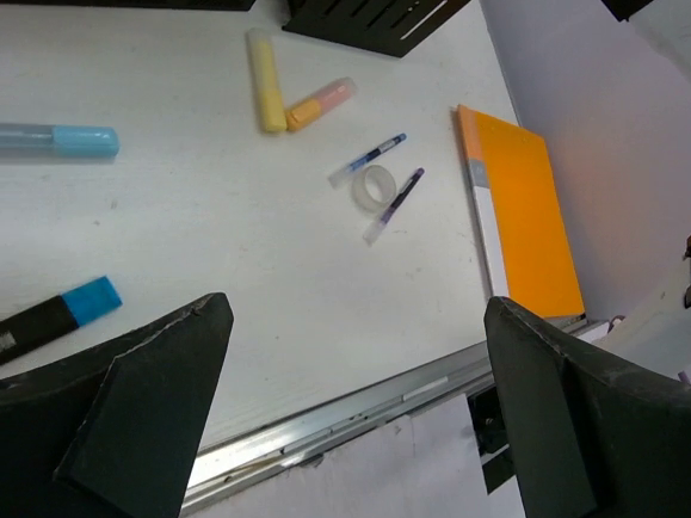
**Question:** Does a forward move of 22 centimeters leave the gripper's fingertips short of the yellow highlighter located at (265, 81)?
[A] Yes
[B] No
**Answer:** [A] Yes

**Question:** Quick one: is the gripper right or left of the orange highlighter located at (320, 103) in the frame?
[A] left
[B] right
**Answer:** [B] right

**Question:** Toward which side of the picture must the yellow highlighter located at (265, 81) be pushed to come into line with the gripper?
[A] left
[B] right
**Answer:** [B] right

